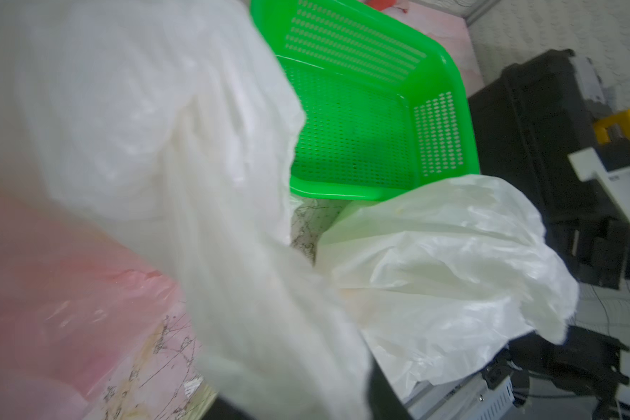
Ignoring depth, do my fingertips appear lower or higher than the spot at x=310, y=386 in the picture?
The fingertips are higher in the picture.
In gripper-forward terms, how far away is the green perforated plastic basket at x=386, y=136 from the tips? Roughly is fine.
About 39 centimeters, forward only.
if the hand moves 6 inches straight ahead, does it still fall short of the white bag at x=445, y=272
no
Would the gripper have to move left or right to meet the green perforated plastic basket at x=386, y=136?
Hmm, right.
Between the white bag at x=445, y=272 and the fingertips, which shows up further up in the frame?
In the frame, the white bag at x=445, y=272 appears further up.
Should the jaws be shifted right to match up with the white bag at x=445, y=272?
yes
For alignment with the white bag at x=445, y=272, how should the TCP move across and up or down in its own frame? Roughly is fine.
Shift 11 centimeters right and 5 centimeters down.
